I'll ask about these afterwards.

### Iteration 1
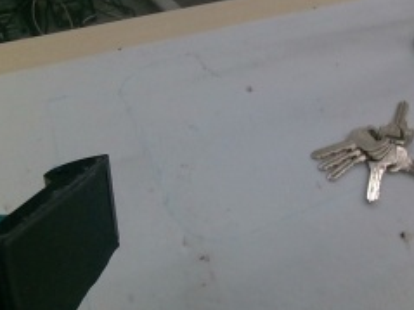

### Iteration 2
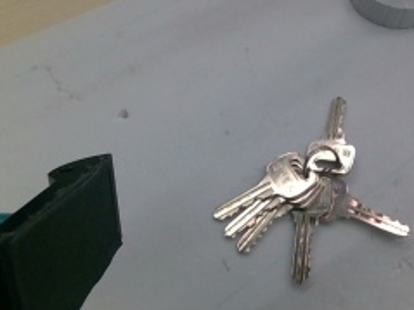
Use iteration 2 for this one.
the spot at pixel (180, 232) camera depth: 18.0 cm.
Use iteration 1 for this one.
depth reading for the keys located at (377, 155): 24.0 cm.

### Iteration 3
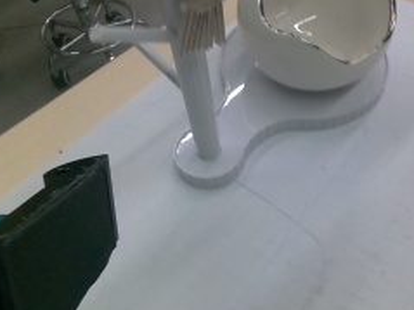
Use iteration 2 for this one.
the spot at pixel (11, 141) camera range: 21.6 cm.
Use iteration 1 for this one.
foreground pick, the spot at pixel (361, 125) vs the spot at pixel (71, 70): The spot at pixel (361, 125).
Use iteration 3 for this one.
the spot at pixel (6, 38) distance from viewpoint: 155.4 cm.
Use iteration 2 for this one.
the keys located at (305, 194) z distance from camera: 17.7 cm.
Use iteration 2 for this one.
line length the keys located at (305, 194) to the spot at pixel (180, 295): 7.3 cm.
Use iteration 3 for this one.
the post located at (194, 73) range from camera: 23.8 cm.
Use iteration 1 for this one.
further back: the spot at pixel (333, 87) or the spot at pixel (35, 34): The spot at pixel (35, 34).
